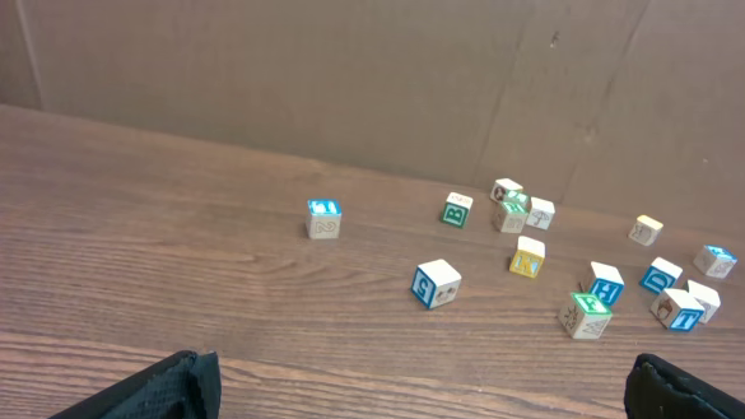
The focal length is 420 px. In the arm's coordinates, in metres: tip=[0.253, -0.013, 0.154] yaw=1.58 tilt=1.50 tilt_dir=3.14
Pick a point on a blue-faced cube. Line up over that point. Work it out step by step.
Blue-faced cube: pixel (437, 279)
Where the gripper would land: below the picture
Error right in the picture ≈ 0.057 m
Error up in the picture ≈ 0.229 m
Picture right, in the arm's axes = (cos(yaw), sin(yaw)) = (cos(1.58), sin(1.58)) = (-0.009, 1.000)
Picture up, in the arm's axes = (-sin(yaw), cos(yaw)) = (-1.000, -0.009)
Move = error right * picture right + error up * picture up = 0.057 * (-0.009, 1.000) + 0.229 * (-1.000, -0.009) = (-0.230, 0.055) m
Target = tip + move = (0.253, -0.013) + (-0.230, 0.055) = (0.023, 0.042) m
Length of the move = sqrt((-0.230)^2 + 0.055^2) = 0.236 m
Lined up to begin with (within 0.02 m)? 0.236 >= 0.02, so no
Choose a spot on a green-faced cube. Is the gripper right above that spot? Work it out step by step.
Green-faced cube: pixel (583, 316)
Where the gripper would land: below the picture
Error right in the picture ≈ 0.193 m
Error up in the picture ≈ 0.217 m
Picture right, in the arm's axes = (cos(yaw), sin(yaw)) = (cos(1.58), sin(1.58)) = (-0.009, 1.000)
Picture up, in the arm's axes = (-sin(yaw), cos(yaw)) = (-1.000, -0.009)
Move = error right * picture right + error up * picture up = 0.193 * (-0.009, 1.000) + 0.217 * (-1.000, -0.009) = (-0.219, 0.191) m
Target = tip + move = (0.253, -0.013) + (-0.219, 0.191) = (0.034, 0.178) m
Length of the move = sqrt((-0.219)^2 + 0.191^2) = 0.291 m
Lined up (within 0.02 m)? 0.291 >= 0.02, so no
